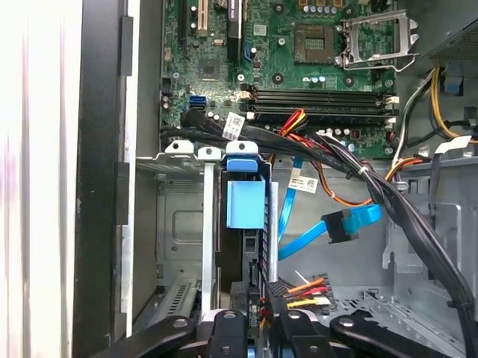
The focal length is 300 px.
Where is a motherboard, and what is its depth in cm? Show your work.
Pixel: (258, 60)
Endpoints: (162, 79), (393, 79)
Size in pixels = 393 - 162 = 231 px
Actual size: about 23.9 cm
Depth = focal length * actual size / size in pixels = 300 * 23.9 / 231 = 31.0 cm
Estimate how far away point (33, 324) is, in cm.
30.9
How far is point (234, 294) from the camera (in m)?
0.14
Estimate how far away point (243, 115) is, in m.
0.30
